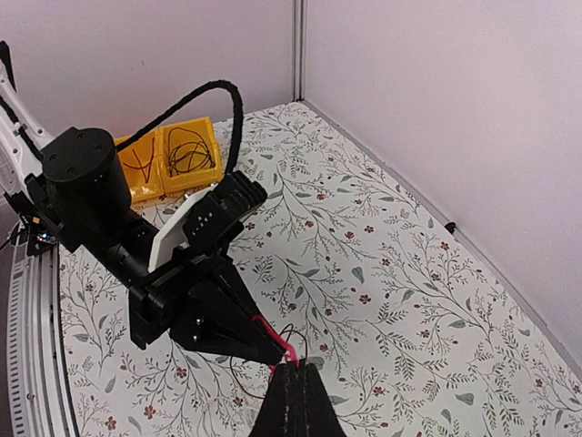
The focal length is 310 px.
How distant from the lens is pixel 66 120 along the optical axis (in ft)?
2.07

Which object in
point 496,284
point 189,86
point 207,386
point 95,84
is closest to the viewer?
point 207,386

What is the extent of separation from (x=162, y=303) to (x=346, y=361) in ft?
0.97

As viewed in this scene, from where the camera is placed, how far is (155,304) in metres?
0.18

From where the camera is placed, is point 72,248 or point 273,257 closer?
point 72,248

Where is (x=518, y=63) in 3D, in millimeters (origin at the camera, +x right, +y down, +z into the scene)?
(327, -221, 326)

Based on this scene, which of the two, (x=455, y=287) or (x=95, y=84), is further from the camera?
(x=95, y=84)

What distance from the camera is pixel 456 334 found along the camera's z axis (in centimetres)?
40.1

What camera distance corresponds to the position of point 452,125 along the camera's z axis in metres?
0.49

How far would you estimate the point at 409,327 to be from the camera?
41.5 centimetres

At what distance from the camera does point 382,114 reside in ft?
2.12

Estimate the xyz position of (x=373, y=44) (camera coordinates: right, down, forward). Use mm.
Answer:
(173, -368, 578)

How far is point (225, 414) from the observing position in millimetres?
332

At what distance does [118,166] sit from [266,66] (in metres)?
0.75

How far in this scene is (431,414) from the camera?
0.32 metres

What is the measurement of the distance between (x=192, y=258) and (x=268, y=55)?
76.9 cm

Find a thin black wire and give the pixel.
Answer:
(306, 344)

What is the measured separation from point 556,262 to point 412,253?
257 millimetres
